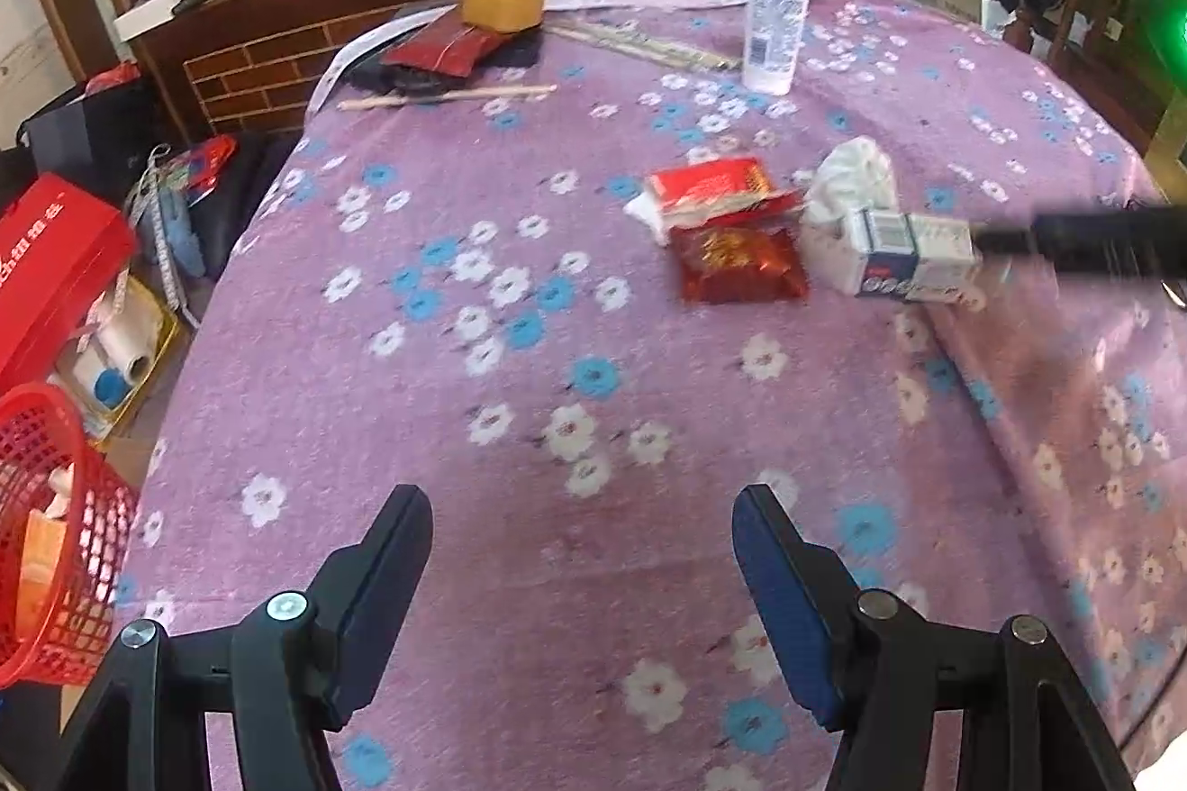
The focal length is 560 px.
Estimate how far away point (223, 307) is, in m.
0.301
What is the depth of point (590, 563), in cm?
20.6
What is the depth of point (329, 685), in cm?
6.2
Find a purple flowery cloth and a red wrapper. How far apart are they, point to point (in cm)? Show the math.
Purple flowery cloth: pixel (444, 304), depth ≈ 29.1 cm
Red wrapper: pixel (724, 264), depth ≈ 25.9 cm
Gap across the image ≈ 14.4 cm
Depth gap = 29.1 − 25.9 = 3.2 cm
Straight-line distance = √(gap across the image² + depth gap²) = √(14.4² + 3.2²) = 14.8 cm
